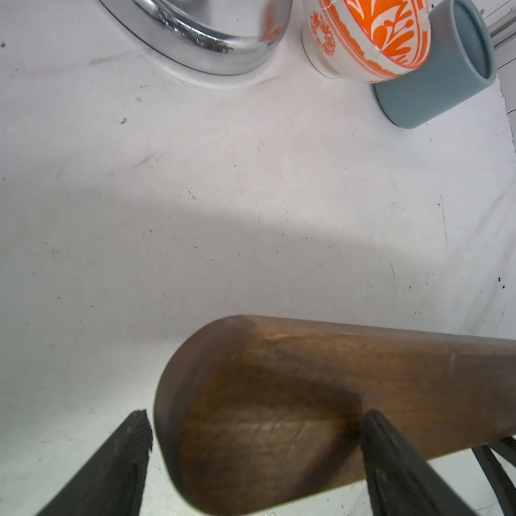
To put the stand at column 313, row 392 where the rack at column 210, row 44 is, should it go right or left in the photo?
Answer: left
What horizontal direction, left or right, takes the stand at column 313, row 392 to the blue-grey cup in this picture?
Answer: right
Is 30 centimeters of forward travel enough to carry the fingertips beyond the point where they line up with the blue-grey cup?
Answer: Yep.
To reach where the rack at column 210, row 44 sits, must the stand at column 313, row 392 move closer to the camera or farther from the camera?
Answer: farther
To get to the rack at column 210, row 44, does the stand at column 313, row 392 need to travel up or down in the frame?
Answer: up
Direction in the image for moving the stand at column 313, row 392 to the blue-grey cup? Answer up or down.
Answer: up
